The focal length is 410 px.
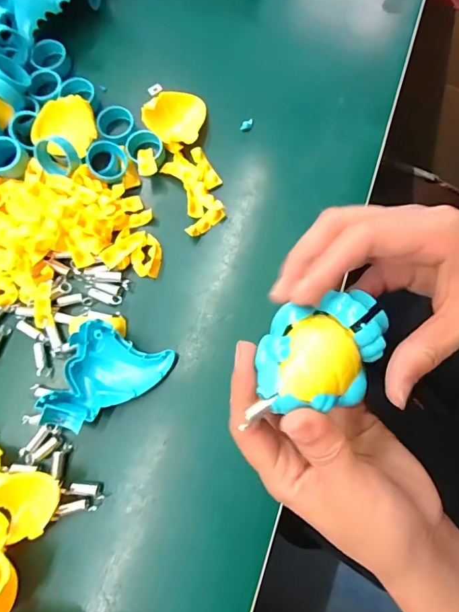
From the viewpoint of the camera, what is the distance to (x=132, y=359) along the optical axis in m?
0.265

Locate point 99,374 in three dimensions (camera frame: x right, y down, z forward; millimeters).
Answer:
(-80, 44, 272)

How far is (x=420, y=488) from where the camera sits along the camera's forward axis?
206 millimetres

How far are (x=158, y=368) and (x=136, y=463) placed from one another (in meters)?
0.059

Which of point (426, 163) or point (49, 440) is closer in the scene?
point (49, 440)

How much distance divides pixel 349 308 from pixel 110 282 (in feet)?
0.551

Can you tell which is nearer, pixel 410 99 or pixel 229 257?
pixel 229 257

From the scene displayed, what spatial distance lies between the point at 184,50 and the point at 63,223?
23.0 centimetres

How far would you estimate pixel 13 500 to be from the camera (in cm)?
25.9

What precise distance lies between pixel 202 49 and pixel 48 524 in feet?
1.323

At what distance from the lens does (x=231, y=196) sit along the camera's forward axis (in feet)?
0.967

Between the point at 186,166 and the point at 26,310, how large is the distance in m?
0.143

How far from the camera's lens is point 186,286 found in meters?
0.289

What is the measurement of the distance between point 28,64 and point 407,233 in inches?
12.13

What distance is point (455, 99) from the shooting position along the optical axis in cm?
68.8

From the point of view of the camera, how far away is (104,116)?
0.311m

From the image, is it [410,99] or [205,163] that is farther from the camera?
[410,99]

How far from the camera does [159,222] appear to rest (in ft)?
0.993

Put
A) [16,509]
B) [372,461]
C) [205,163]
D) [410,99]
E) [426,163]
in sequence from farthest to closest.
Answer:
[426,163], [410,99], [205,163], [16,509], [372,461]

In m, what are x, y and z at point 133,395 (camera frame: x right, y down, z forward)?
(-0.058, 0.056, 0.264)

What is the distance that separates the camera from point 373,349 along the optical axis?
7.14 inches

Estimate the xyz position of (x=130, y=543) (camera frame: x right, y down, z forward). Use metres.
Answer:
(-0.057, 0.140, 0.251)

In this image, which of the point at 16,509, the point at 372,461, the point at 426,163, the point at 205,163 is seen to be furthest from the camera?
the point at 426,163
